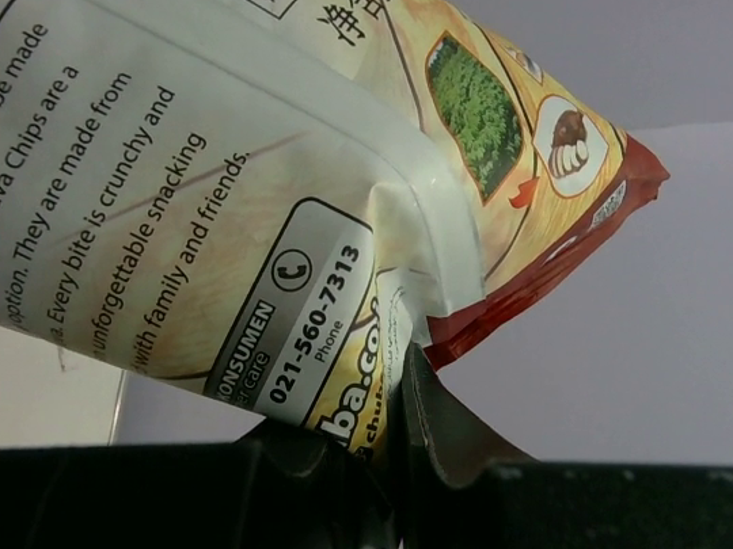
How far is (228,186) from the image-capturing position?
8.8 cm

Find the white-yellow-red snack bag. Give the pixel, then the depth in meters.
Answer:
[208,151], 0.087 meters

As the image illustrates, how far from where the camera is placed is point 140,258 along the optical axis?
85 millimetres

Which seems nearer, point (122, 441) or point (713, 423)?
point (713, 423)

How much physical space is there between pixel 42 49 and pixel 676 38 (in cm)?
60.0

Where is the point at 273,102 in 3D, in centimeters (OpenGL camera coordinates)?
(-1.6, 2.9, -9.1)

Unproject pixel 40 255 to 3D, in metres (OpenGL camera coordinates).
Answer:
(-0.051, 0.003, -0.085)

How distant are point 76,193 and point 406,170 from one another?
0.055 m

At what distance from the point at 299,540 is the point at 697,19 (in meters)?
0.613

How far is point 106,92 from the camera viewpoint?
0.085 meters

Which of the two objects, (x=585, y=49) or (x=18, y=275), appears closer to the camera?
(x=18, y=275)

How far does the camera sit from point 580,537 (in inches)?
1.17

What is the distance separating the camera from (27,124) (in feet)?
0.272

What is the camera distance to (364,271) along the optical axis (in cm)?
9.1

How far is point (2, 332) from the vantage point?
458mm

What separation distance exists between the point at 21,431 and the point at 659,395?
0.595 meters

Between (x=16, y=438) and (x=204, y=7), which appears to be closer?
(x=204, y=7)

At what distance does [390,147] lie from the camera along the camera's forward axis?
97 millimetres
